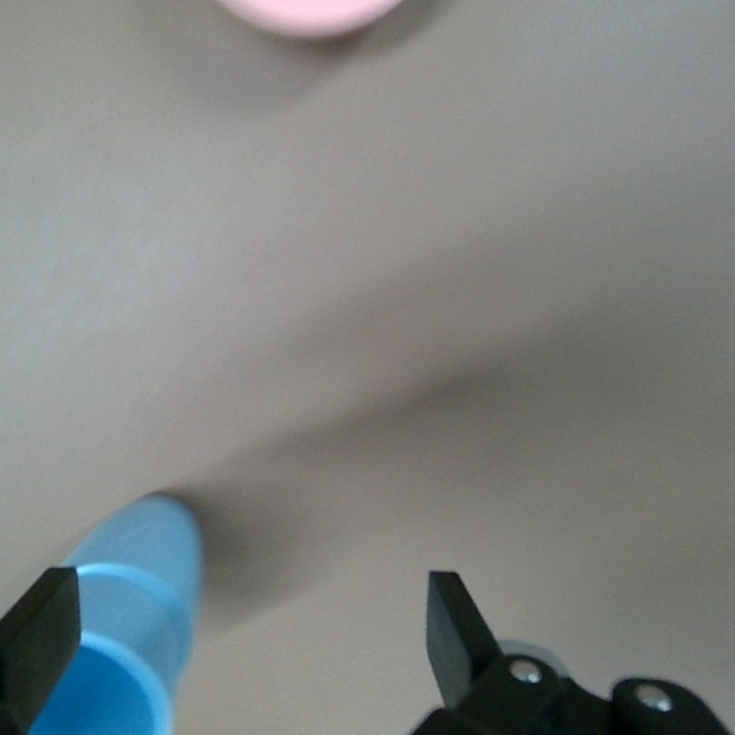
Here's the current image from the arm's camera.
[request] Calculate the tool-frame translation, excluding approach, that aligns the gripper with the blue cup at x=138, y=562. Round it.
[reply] Go 0.06 meters left and 0.05 meters down.
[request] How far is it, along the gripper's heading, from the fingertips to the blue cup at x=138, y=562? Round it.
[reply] Something like 0.11 meters.
